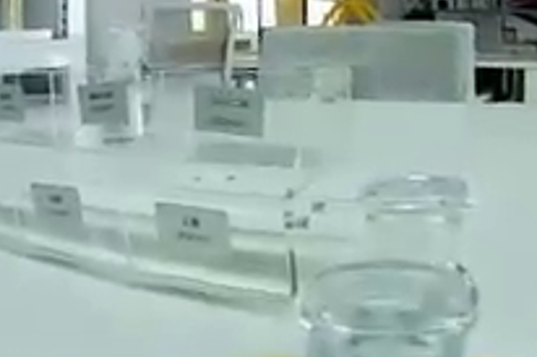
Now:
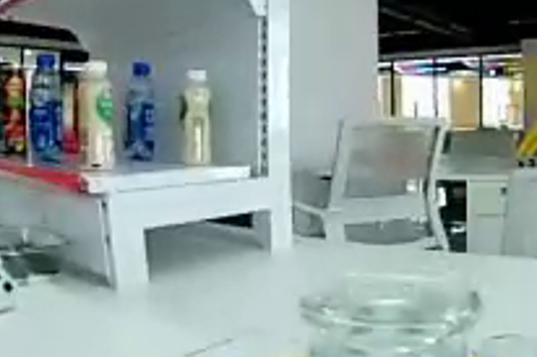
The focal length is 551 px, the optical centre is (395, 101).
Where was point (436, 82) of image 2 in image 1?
out of view
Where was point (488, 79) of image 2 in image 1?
out of view
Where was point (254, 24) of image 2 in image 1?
out of view
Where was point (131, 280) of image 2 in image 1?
out of view
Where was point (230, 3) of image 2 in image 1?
out of view
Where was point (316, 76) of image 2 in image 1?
out of view
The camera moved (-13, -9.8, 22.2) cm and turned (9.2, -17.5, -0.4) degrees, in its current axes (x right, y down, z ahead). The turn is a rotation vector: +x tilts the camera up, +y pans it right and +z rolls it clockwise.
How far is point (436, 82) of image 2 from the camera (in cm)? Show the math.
In image 1: out of view, so can't triangulate
Depth ≈ 538.8 cm
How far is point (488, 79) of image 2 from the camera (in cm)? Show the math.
In image 1: out of view, so can't triangulate
Depth ≈ 520.3 cm
